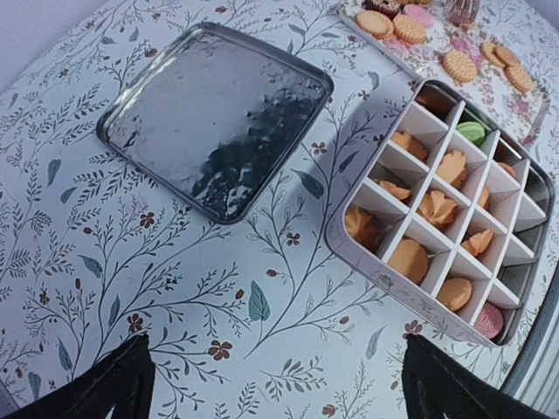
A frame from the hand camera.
1. To get closer to the lid, which way should the gripper slide sideways in the camera's view, right or left?
left
2. To keep a napkin apart from the tray near x=507, y=270, which side of the photo, right or left, should it be placed on?
left
